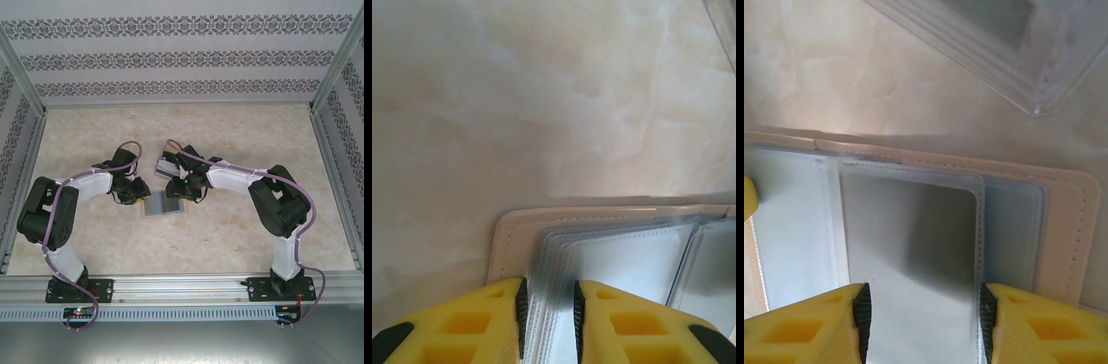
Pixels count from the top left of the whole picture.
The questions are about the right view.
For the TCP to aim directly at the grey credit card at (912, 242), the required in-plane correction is 0.5 cm left and 0.3 cm up.
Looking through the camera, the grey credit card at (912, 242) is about 11.3 cm away.
